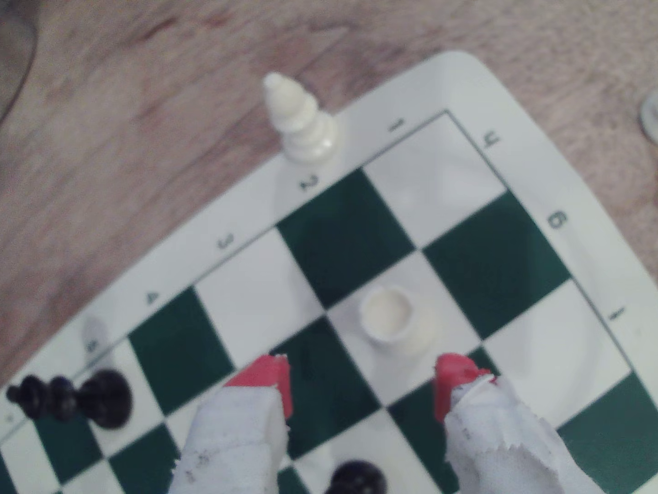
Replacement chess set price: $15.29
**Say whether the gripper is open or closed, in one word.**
Open

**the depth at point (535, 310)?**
I'd say 6.7 inches.

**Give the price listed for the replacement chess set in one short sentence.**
The replacement chess set costs $15.29.

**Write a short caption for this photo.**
Gripper over a chessboard

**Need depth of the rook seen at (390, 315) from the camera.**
Around 6.9 inches.

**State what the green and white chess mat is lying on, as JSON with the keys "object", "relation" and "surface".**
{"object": "chess mat", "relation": "on", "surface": "wood-look surface"}

